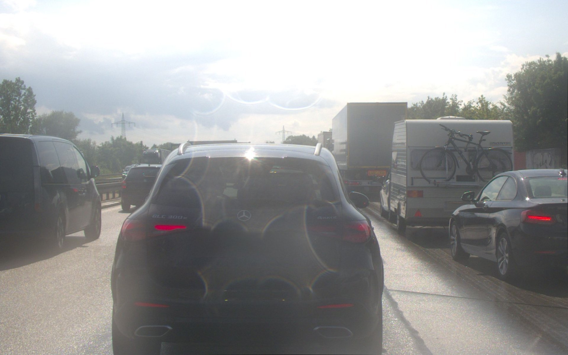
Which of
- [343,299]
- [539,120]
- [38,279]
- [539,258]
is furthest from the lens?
[539,120]

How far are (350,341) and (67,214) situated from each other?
36.3ft

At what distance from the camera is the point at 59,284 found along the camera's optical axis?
12.6 meters

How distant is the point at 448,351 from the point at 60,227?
909cm

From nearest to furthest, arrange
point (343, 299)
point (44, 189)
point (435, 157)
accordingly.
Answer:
point (343, 299), point (44, 189), point (435, 157)

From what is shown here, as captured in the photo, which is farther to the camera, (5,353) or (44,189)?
(44,189)

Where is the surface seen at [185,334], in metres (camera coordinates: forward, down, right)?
(6.30, 0.99, -0.60)

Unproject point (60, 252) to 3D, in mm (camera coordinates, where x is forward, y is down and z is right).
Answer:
(16116, 1235, -3519)

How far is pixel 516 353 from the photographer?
8.22 m

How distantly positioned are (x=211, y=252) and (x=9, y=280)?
739cm

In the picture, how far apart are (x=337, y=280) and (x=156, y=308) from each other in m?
1.14

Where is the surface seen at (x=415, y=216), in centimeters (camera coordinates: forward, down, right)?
(1985, 83, 261)

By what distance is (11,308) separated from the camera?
10.7 metres

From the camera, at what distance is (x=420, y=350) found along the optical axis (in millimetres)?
8366

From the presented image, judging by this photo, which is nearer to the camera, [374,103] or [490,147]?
[490,147]

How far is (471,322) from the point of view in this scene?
9.76 meters

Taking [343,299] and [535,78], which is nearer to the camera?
[343,299]

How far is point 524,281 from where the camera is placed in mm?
12570

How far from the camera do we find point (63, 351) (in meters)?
8.29

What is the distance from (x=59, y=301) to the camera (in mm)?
11300

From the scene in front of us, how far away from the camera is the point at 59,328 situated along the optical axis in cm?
935

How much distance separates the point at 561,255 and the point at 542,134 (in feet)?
191

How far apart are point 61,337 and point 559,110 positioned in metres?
59.6
